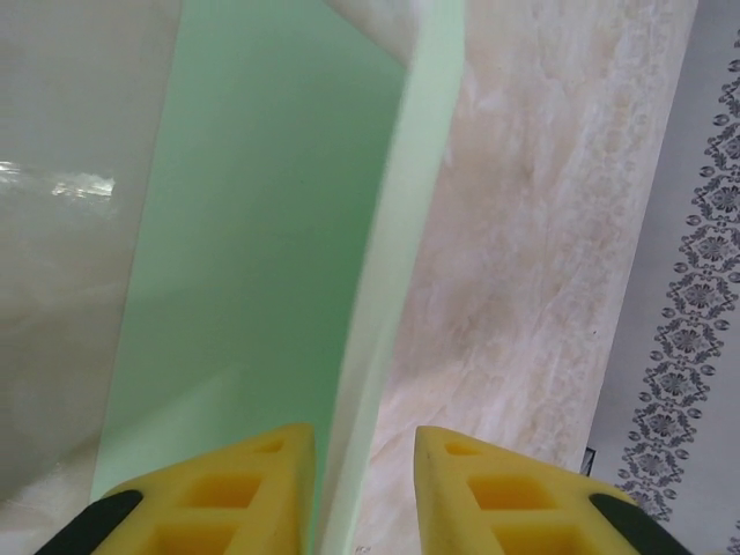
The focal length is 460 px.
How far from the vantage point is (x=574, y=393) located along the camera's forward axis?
45.1cm

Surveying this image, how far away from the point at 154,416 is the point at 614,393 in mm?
668

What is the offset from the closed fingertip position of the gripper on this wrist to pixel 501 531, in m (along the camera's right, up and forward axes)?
(0.017, 0.002, -0.036)

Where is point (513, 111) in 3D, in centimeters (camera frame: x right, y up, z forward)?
(6.8, 7.6, 20.2)

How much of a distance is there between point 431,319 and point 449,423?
0.069m

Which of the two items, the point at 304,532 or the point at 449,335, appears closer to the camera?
the point at 304,532

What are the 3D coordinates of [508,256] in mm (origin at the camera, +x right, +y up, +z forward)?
(75, 13, 235)

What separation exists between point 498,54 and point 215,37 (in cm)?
12.9

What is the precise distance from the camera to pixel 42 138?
7.4cm

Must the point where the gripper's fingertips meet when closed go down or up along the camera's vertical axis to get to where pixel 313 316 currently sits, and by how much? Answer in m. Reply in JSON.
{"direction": "up", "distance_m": 0.024}

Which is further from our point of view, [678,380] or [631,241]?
[678,380]

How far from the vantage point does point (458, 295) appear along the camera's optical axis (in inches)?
7.96

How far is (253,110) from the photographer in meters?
0.102

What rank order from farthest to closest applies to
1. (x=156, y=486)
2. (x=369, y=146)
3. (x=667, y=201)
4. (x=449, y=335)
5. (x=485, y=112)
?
(x=667, y=201) > (x=449, y=335) > (x=485, y=112) > (x=369, y=146) > (x=156, y=486)

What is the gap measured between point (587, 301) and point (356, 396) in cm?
31.8

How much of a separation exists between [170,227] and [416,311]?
10.6 centimetres

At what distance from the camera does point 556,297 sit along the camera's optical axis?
322mm

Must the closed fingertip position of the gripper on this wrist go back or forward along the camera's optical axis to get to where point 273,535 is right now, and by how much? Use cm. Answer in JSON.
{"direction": "back", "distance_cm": 3.5}

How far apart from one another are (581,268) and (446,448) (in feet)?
1.058

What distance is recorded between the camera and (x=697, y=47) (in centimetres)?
52.3

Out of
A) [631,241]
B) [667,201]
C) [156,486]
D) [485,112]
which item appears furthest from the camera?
[667,201]

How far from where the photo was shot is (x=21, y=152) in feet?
0.236

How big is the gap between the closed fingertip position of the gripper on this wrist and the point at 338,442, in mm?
68

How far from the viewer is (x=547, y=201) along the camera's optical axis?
0.263 metres

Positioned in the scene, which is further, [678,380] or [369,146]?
[678,380]

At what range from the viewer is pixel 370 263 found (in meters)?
0.147

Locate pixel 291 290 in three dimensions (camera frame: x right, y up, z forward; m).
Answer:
(-0.019, -0.003, 0.124)
